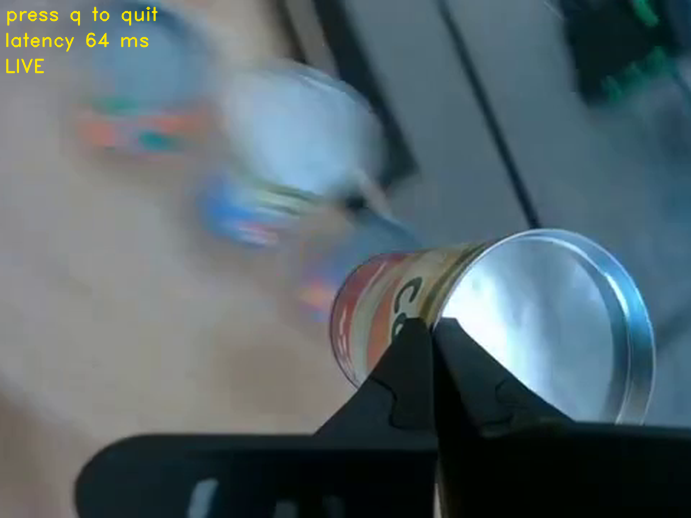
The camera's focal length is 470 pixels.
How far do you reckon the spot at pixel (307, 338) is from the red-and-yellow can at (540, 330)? 19.7 cm
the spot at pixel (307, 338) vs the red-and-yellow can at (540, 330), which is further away the spot at pixel (307, 338)
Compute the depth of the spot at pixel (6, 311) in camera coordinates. 23.7 cm
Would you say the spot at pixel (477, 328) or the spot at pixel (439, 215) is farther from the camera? the spot at pixel (439, 215)
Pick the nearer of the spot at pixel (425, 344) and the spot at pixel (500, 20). the spot at pixel (425, 344)
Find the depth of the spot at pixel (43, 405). 23.3 cm
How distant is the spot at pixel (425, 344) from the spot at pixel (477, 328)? 4.3 cm
